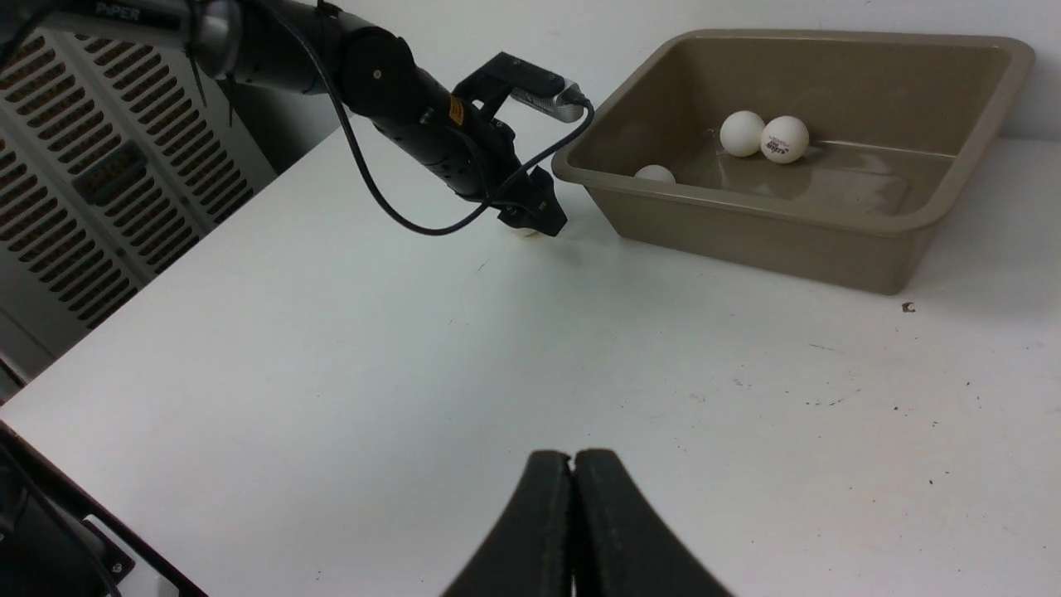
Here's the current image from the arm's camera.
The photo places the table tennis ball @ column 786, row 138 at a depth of 26 in.
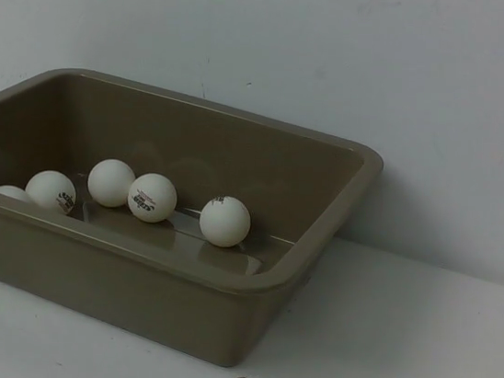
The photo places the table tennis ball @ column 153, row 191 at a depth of 26 in.
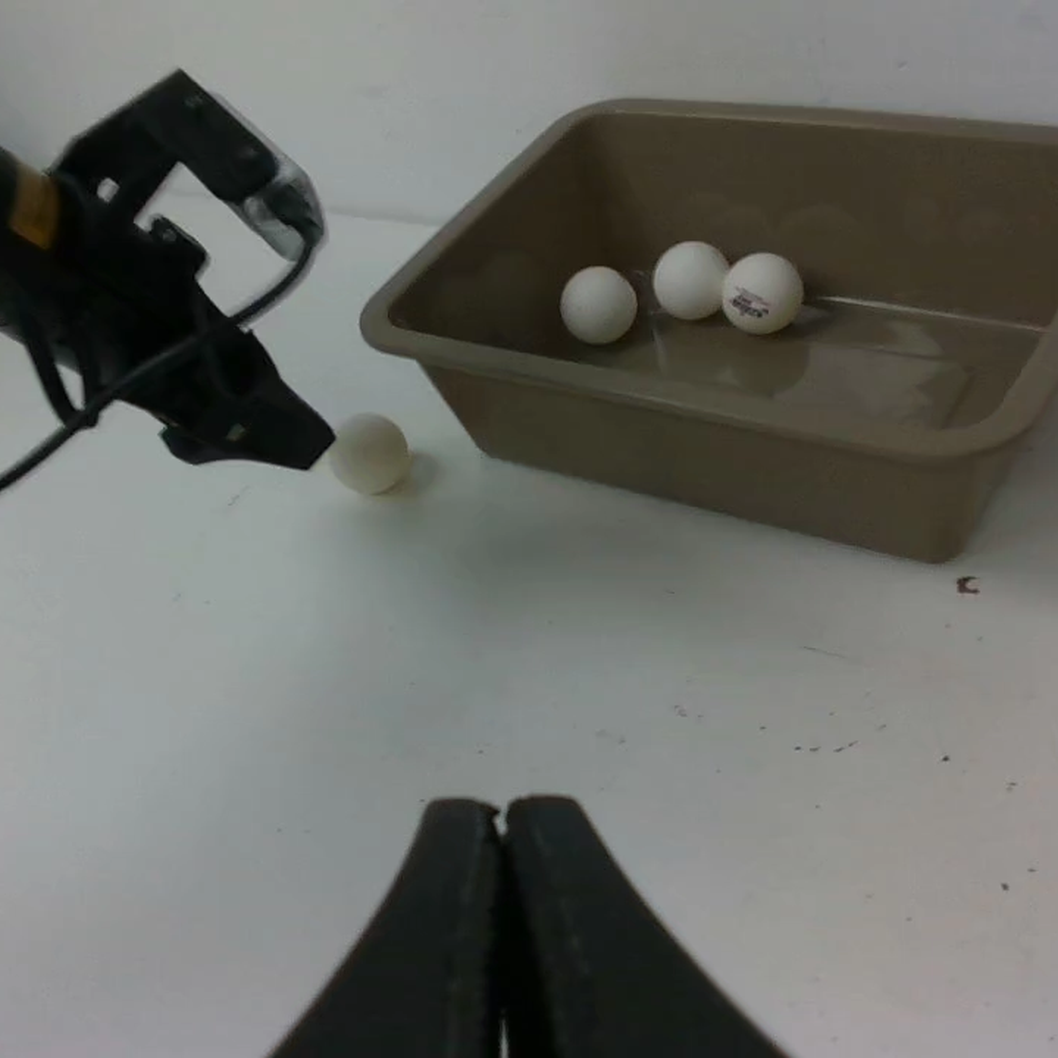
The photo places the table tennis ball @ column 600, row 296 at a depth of 28 in.
